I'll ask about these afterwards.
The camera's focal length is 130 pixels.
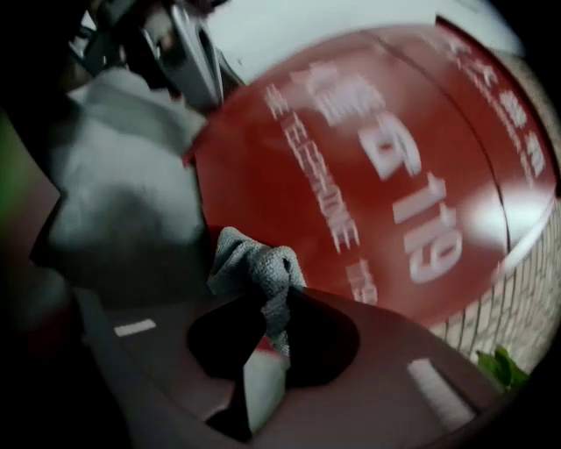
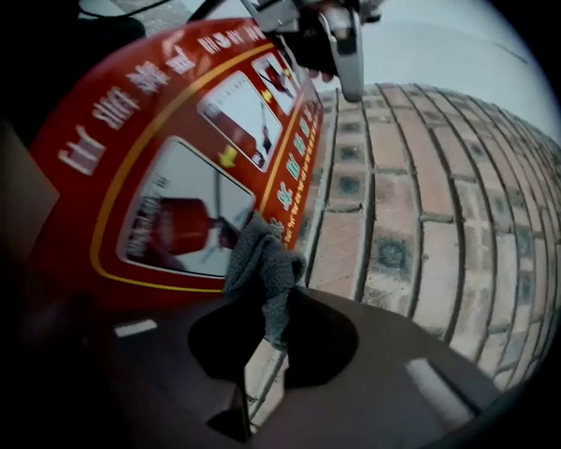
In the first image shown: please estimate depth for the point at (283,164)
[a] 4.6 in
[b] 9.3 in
[a]
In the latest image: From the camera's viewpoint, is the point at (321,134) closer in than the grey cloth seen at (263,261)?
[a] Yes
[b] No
[b]
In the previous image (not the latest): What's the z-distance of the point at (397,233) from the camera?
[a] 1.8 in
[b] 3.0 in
[b]
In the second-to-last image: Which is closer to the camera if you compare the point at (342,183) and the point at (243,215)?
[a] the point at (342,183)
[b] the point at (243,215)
[a]
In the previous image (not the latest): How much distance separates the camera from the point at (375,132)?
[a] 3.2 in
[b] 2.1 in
[a]
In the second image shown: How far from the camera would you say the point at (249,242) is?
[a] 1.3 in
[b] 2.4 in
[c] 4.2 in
[c]
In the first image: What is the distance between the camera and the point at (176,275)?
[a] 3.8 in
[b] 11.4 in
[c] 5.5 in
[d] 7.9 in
[c]
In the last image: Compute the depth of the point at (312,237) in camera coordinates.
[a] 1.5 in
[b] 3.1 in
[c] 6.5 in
[c]
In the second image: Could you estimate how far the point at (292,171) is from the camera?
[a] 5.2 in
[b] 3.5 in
[a]
